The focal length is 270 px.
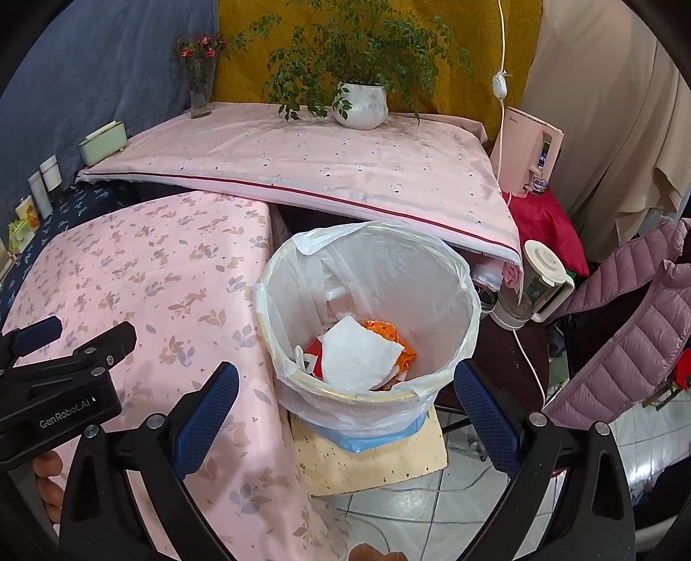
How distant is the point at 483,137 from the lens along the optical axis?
700 millimetres

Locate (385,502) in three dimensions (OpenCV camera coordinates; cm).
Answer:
(12.8, 71.8, 69.0)

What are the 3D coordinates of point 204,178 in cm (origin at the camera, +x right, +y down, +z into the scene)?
(-27.4, -21.6, 43.2)

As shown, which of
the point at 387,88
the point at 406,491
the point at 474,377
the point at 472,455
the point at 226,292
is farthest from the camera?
the point at 472,455

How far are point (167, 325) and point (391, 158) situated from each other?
1.679ft

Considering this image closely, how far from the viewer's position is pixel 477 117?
68.5 cm

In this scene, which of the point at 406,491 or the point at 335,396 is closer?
the point at 335,396

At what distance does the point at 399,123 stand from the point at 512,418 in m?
0.918

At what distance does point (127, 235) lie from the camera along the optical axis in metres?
0.353

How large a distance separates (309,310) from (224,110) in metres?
1.072

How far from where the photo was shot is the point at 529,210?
58.3 centimetres

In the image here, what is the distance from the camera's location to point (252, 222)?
0.384 metres

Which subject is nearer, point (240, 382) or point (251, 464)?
point (251, 464)

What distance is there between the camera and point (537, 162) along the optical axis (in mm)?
533

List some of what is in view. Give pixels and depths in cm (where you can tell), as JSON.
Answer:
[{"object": "pink appliance", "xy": [529, 151], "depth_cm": 51.6}, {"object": "green box", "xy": [104, 143]}, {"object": "flower vase", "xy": [201, 93], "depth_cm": 78.8}, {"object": "pink cloth", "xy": [302, 160], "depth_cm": 47.8}, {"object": "white bin", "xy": [436, 302], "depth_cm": 36.2}, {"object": "kettle", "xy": [544, 276], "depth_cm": 46.8}]

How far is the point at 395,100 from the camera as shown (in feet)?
2.408

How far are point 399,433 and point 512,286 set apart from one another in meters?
0.314

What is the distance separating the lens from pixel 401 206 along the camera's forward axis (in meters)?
0.375
